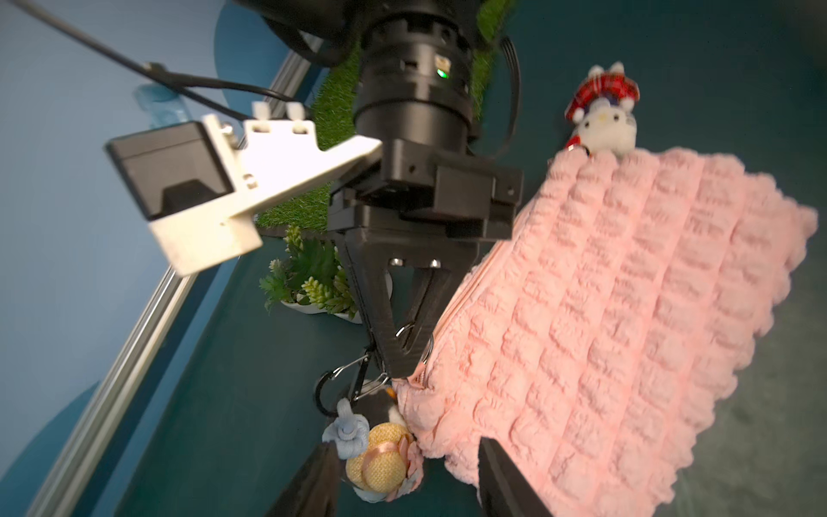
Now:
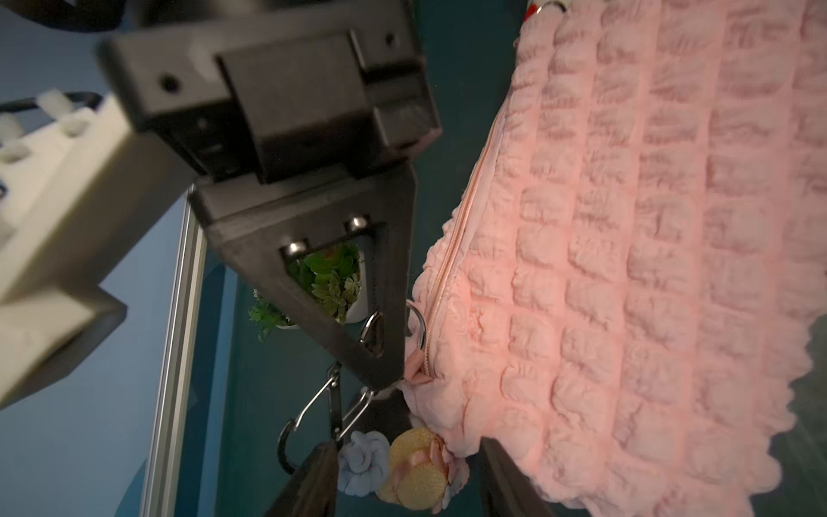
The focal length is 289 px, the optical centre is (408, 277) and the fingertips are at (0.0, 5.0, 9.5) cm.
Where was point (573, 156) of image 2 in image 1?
[571, 261]
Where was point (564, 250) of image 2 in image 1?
[548, 325]
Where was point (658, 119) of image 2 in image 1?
[633, 258]
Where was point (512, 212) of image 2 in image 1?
[518, 284]
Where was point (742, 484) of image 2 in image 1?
out of view
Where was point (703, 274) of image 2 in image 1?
[637, 373]
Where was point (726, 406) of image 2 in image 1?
[630, 471]
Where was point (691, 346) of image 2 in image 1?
[618, 421]
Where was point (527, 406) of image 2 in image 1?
[490, 432]
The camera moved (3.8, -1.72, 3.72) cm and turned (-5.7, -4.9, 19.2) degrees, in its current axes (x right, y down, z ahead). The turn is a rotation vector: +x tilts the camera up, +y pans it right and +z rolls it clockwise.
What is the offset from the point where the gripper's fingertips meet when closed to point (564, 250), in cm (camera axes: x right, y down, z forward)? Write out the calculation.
In image 1: (548, 325)
Lens distortion: small, but non-square pixels can throw off triangulation
Depth ≈ 16.3 cm
Right of the camera = (x − centre x) × depth / focal length = (564 − 408) × 16.3 / 289 = 8.8 cm
Down from the camera = (y − centre y) × depth / focal length = (250 − 277) × 16.3 / 289 = -1.5 cm
From the fingertips = (right, down, depth) − fingertips = (8.8, -1.5, 16.3) − (0.0, 5.0, 9.5) = (8.8, -6.5, 6.8) cm
If I closed now, would that point be between the fingertips? no
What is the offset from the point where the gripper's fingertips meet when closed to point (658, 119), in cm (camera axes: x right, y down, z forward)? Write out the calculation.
In image 1: (633, 258)
Lens distortion: small, but non-square pixels can throw off triangulation
Depth ≈ 15.5 cm
Right of the camera ≈ 13.4 cm
Down from the camera ≈ -8.0 cm
From the fingertips = (right, down, depth) − fingertips = (13.4, -8.0, 15.5) − (0.0, 5.0, 9.5) = (13.4, -13.0, 6.0) cm
If I closed now, would that point be between the fingertips? no
